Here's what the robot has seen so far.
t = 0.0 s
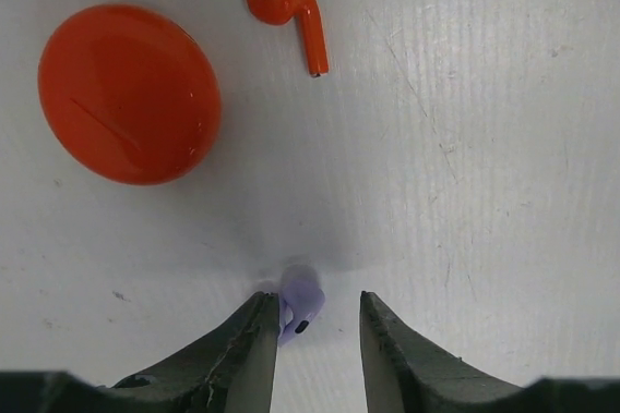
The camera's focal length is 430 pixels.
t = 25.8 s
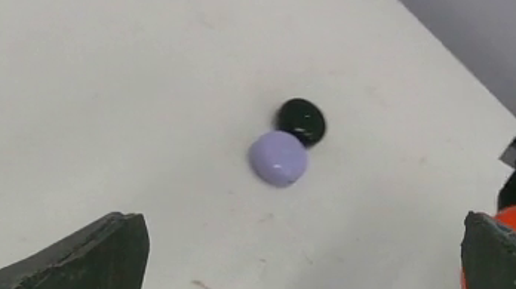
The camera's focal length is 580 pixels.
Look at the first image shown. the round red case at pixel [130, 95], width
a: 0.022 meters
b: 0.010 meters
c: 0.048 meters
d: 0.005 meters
c: 0.048 meters

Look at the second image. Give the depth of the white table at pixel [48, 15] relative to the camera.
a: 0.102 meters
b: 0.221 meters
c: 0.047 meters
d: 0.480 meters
d: 0.480 meters

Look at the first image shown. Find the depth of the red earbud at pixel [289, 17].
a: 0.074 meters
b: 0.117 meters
b: 0.117 meters

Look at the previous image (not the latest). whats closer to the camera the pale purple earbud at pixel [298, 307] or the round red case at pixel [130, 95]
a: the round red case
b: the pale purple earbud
a: the round red case

